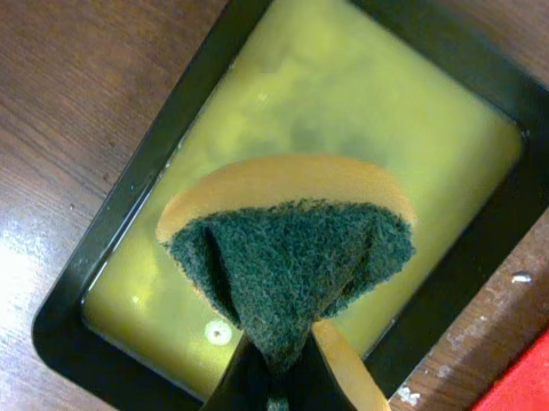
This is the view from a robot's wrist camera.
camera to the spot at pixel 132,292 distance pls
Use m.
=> approx. 0.241 m
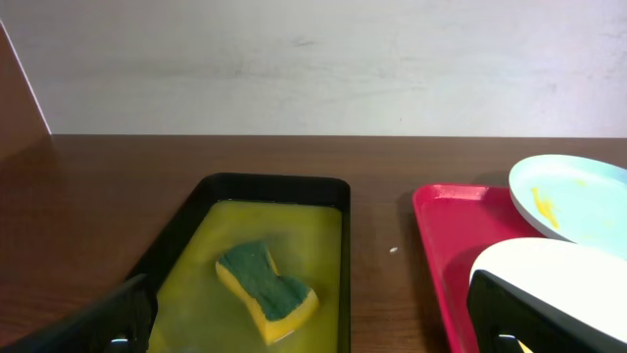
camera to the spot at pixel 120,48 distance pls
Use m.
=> approx. 0.560 m
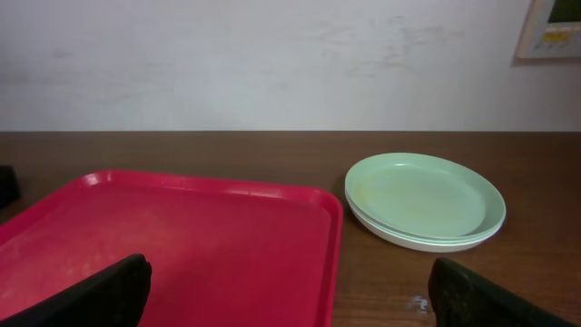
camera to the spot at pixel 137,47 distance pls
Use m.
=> approx. 0.584 m
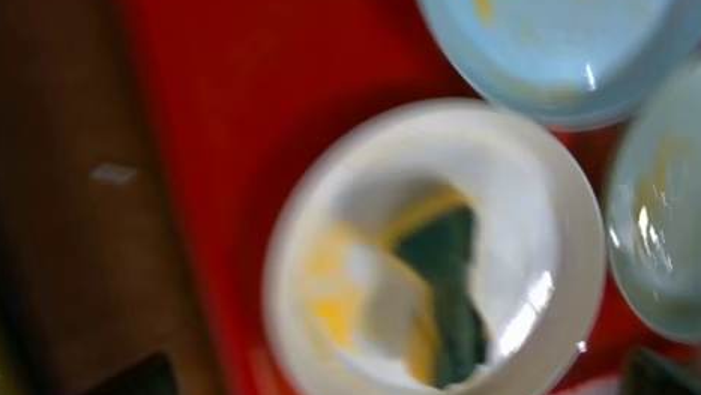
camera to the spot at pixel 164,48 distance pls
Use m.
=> approx. 0.224 m
